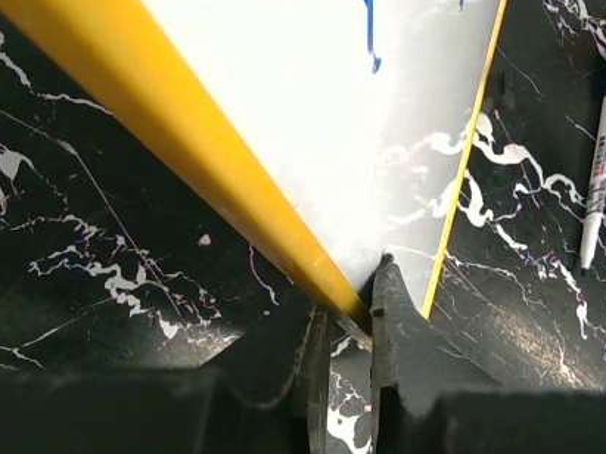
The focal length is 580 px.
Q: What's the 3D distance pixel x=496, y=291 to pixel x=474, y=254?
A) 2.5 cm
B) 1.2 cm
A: A) 2.5 cm
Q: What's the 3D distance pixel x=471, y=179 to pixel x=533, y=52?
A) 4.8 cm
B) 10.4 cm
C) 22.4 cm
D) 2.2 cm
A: B) 10.4 cm
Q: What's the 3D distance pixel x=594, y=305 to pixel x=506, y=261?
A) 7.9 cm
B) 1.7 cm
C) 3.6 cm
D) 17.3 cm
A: A) 7.9 cm
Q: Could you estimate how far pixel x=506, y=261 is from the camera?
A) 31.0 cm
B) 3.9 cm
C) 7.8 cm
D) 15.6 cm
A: A) 31.0 cm
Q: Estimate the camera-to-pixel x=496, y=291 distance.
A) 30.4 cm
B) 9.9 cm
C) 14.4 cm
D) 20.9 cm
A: A) 30.4 cm
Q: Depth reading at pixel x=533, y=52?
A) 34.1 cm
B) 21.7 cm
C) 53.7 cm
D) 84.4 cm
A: A) 34.1 cm
